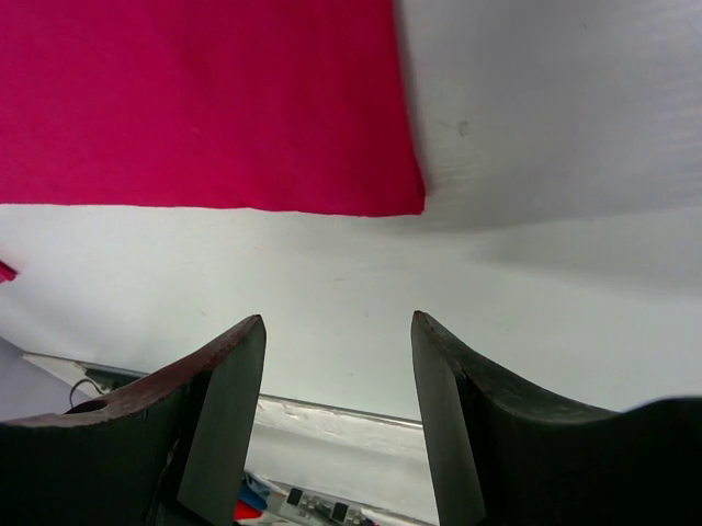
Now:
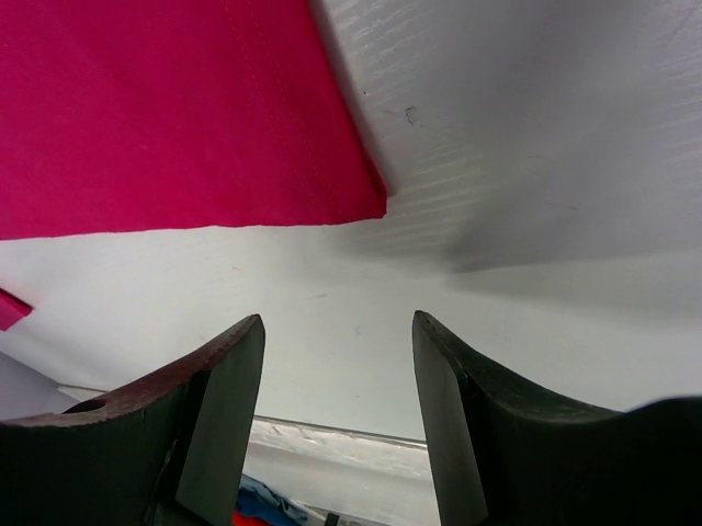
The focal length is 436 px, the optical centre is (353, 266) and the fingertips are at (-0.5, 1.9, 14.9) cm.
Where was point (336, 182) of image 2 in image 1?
[384, 180]
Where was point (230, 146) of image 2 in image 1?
[287, 139]
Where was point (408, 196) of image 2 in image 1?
[446, 196]
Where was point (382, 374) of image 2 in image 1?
[382, 354]
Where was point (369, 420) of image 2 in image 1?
[359, 396]
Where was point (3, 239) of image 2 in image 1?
[8, 203]
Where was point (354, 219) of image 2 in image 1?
[395, 214]
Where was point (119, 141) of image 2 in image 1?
[169, 123]
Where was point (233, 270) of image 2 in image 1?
[253, 250]
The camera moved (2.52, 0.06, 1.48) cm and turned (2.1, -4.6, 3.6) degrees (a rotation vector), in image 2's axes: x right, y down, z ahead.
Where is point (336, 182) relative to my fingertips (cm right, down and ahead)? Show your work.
In image 1: (384, 180)
Lens distortion: small
Without the rotation = (384, 180) rotated by (-2.1, 4.6, -3.6) degrees = (414, 193)
Shift in x = 414 − 336 = 78 px
Pixels from centre = 414 − 353 = 61 px
Depth = (focal length × move right − pixels from centre × move ahead) / shift = (436 × 2.52 − 61 × 1.48) / 78 = (1098.72 − 90.28) / 78 = 1008.44 / 78 = 12.9 cm
Right of the camera = (x − centre x) × depth / focal length = (336 − 353) × 12.9 / 436 = -0.5 cm
Down from the camera = (y − centre y) × depth / focal length = (182 − 266) × 12.9 / 436 = -2.5 cm
Offset = (right, down, depth) − fingertips = (-0.5, -2.5, 12.9) − (-0.5, 1.9, 14.9) = (0.0, -4.4, -2.0) cm
Would closing now pinch that exact spot? no
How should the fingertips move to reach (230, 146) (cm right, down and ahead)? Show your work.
In image 1: (287, 139)
Lens distortion: small
Without the rotation = (287, 139) rotated by (-2.1, 4.6, -3.6) degrees = (316, 160)
Shift in x = 316 − 230 = 86 px
Pixels from centre = 316 − 353 = -37 px
Depth = (focal length × move right − pixels from centre × move ahead) / shift = (436 × 2.52 − (-37) × 1.48) / 86 = (1098.72 − (-54.76)) / 86 = 1153.48 / 86 = 13.4 cm
Right of the camera = (x − centre x) × depth / focal length = (230 − 353) × 13.4 / 436 = -3.8 cm
Down from the camera = (y − centre y) × depth / focal length = (146 − 266) × 13.4 / 436 = -3.7 cm
Offset = (right, down, depth) − fingertips = (-3.8, -3.7, 13.4) − (-0.5, 1.9, 14.9) = (-3.3, -5.6, -1.5) cm
Would closing now pinch that exact spot? no
